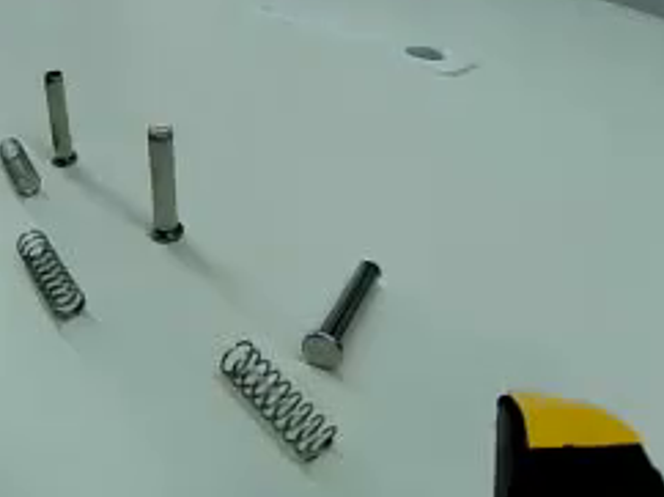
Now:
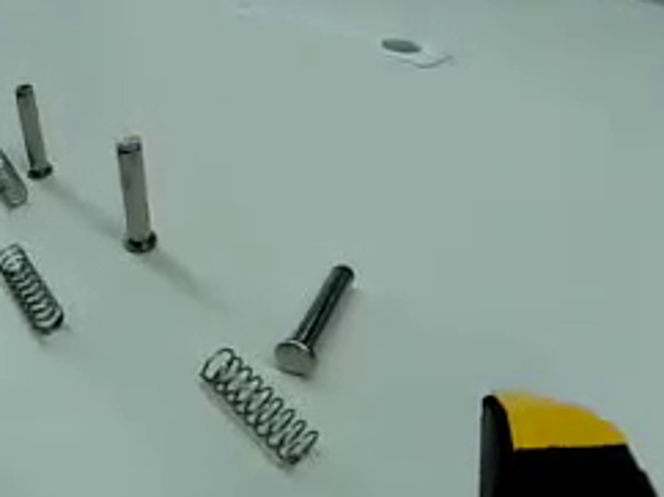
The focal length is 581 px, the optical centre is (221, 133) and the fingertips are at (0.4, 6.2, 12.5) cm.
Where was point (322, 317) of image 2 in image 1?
[348, 312]
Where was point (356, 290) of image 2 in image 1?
[381, 286]
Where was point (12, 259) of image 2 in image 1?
[33, 244]
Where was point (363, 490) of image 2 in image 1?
[379, 485]
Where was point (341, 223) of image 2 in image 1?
[365, 222]
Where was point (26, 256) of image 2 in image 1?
[47, 241]
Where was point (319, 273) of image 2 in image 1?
[346, 268]
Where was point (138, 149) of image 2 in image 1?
[169, 138]
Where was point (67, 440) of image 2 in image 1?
[81, 428]
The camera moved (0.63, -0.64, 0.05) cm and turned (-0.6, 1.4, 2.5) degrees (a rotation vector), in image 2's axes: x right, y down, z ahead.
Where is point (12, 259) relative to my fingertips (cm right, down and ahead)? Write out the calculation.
Match in image 1: (33, 244)
Lens distortion: too large to triangulate
Depth ≈ 27.1 cm
Right of the camera ≈ -10.4 cm
Down from the camera ≈ 6.3 cm
From the fingertips = (right, down, depth) - fingertips = (-10.4, 6.3, 27.1) - (0.4, 6.2, 12.5) = (-10.8, 0.1, 14.6) cm
Between the fingers? no
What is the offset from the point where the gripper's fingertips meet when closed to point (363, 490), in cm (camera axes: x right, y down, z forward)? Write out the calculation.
Match in image 1: (379, 485)
Lens distortion: too large to triangulate
Depth ≈ 16.2 cm
Right of the camera ≈ 4.7 cm
Down from the camera ≈ 11.8 cm
From the fingertips = (right, down, depth) - fingertips = (4.7, 11.8, 16.2) - (0.4, 6.2, 12.5) = (4.3, 5.6, 3.7) cm
Between the fingers? no
